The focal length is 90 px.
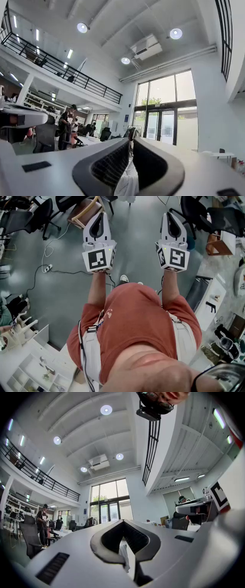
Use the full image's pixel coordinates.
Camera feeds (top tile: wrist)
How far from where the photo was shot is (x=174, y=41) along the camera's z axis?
397.8 centimetres

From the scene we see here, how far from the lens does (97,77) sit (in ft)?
19.64

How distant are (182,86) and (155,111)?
1949 millimetres

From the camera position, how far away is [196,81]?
3229mm

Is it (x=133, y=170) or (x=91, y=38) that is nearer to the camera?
(x=133, y=170)

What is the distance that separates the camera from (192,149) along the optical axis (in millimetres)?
2756

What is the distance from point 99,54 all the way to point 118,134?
5.79 meters

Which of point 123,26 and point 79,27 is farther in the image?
point 123,26

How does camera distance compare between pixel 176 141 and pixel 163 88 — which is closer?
pixel 176 141

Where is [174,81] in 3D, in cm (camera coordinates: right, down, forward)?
(282.6, -89.9, 430.6)

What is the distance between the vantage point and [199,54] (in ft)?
10.02

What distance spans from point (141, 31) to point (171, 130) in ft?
17.65

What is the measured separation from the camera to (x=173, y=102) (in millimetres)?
4038

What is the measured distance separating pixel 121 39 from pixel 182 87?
4.53 meters

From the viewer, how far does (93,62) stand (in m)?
5.95

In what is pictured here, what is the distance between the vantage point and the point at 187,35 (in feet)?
11.04

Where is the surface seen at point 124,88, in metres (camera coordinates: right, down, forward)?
(0.133, -0.746, 6.997)
